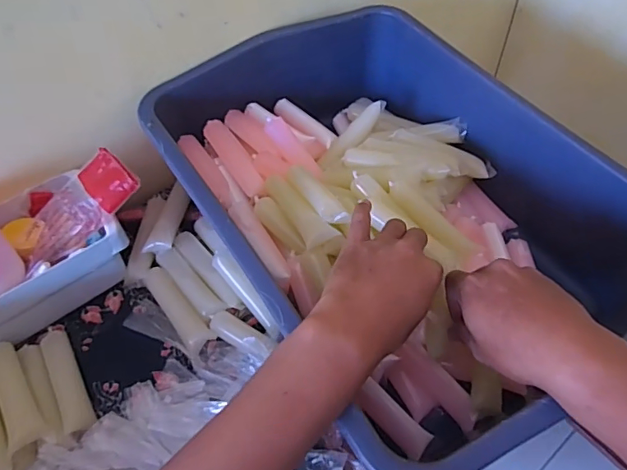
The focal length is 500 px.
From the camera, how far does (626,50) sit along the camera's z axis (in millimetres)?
861

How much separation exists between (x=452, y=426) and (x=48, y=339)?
40.6 cm

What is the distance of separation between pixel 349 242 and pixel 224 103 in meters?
0.289

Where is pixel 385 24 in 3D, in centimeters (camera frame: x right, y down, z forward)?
(9.4, -27.3, 62.3)

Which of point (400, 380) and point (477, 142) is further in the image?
point (477, 142)

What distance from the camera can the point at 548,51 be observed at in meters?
0.940

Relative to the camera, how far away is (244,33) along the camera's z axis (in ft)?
1.915

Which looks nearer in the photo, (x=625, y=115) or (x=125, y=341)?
(x=125, y=341)

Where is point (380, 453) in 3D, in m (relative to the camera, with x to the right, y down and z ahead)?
(0.044, 0.141, 0.329)

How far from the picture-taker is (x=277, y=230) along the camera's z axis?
1.649 feet

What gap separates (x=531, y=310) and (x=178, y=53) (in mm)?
438

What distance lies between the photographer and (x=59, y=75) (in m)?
0.474

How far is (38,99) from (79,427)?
308 mm

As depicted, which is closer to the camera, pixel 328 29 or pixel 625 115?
pixel 328 29

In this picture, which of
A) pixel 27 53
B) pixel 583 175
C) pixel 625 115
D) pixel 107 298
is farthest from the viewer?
pixel 625 115

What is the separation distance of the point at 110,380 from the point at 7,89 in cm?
29.2

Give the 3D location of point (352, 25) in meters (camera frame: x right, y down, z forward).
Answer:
(0.050, -0.270, 0.623)

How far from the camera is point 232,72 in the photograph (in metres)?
0.584

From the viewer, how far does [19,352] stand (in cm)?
49.7

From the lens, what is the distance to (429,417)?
463 millimetres

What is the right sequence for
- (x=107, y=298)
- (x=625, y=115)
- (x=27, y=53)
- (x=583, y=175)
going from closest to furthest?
(x=27, y=53), (x=583, y=175), (x=107, y=298), (x=625, y=115)

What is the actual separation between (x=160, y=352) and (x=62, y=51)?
0.310 metres

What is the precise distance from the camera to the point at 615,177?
46.7cm
